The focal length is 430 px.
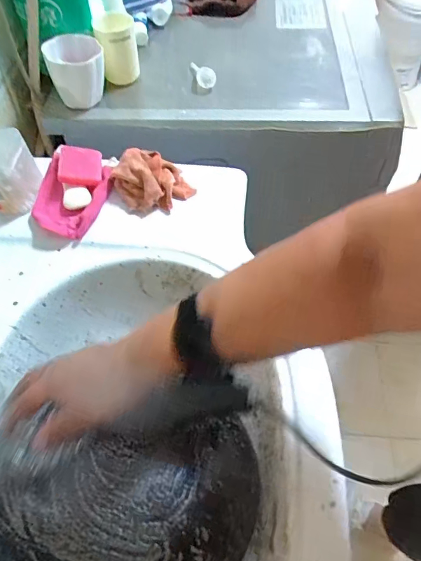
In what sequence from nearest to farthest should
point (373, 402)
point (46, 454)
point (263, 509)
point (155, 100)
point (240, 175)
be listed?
point (46, 454) < point (263, 509) < point (240, 175) < point (155, 100) < point (373, 402)

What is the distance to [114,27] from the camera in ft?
2.43

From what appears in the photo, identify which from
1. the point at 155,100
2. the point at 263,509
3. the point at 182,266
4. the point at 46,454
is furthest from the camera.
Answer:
the point at 155,100

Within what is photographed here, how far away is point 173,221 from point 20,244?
0.690ft

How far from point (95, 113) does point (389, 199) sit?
580 millimetres

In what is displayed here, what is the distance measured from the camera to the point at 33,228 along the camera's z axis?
586 millimetres

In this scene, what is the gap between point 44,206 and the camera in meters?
0.61

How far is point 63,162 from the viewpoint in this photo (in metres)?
0.59

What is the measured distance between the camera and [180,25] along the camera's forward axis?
909mm

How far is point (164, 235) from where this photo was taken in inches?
22.93

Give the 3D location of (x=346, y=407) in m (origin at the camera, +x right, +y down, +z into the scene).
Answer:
(0.385, 0.358, 1.204)

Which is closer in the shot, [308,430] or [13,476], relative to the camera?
[13,476]

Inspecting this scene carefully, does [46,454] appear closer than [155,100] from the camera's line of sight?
Yes

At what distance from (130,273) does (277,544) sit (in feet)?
1.15

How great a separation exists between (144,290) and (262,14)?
67.4 cm

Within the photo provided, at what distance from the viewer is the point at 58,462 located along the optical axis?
14.65 inches

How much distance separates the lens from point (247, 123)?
675mm

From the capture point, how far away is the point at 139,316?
596mm

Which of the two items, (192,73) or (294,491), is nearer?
(294,491)

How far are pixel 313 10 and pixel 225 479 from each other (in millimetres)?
945

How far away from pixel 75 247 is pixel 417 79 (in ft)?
6.70

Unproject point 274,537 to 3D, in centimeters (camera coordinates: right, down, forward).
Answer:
(5.9, 23.6, 39.2)

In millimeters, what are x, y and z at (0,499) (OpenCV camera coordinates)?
(-181, 189, 368)
